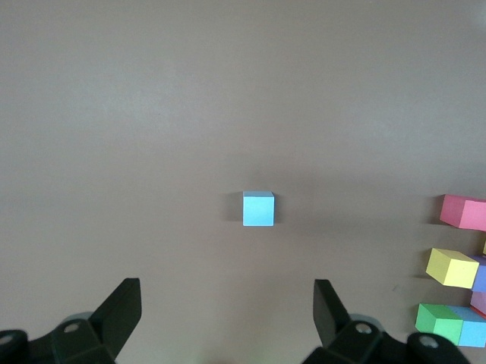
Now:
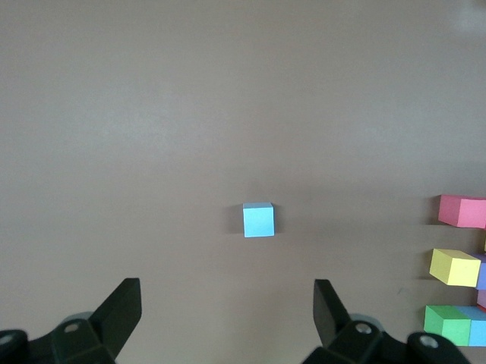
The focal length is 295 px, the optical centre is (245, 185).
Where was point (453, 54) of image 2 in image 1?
[472, 50]
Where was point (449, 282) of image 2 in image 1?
[445, 282]
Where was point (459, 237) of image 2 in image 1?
[460, 238]
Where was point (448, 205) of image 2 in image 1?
[451, 205]
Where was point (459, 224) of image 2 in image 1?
[460, 226]
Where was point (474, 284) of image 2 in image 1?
[470, 286]
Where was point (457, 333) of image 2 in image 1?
[448, 332]
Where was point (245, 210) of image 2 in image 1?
[245, 198]
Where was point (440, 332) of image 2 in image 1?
[433, 331]
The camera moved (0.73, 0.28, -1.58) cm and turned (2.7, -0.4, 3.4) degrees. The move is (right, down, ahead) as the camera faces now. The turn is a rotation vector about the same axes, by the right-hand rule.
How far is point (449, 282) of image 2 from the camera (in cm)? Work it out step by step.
Match in image 1: (445, 282)
Lens distortion: small
Corrected for the turn = (445, 282) rotated by (-2.7, 0.4, -3.4) degrees = (457, 286)
Shift in x = 457 − 449 = 8 px, too small to triangulate
Estimated depth ≈ 61.8 cm
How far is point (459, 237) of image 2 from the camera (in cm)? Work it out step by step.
Match in image 1: (460, 238)
Lens distortion: small
Corrected for the turn = (460, 238) rotated by (-2.7, 0.4, -3.4) degrees = (468, 240)
Shift in x = 468 − 459 = 9 px, too small to triangulate
Estimated depth ≈ 66.9 cm
